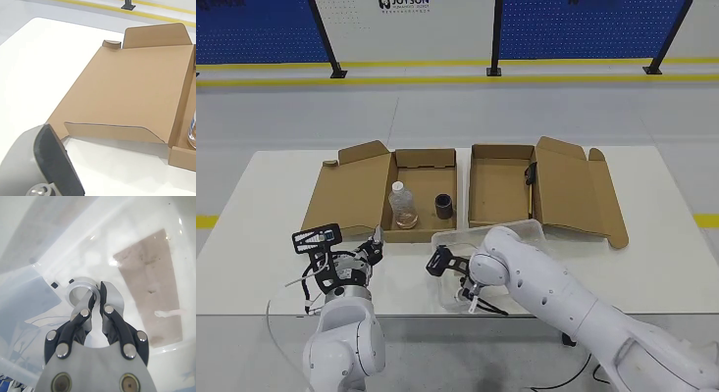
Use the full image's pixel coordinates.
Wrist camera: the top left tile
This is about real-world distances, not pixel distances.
[INFO] range pixel (59, 124) to pixel (99, 107): 90 millimeters
[INFO] camera-to-pixel (111, 151) distance: 411 millimeters
[INFO] pixel (167, 139) depth from viewpoint: 334 millimeters
[INFO] camera range to pixel (173, 4): 2298 millimeters
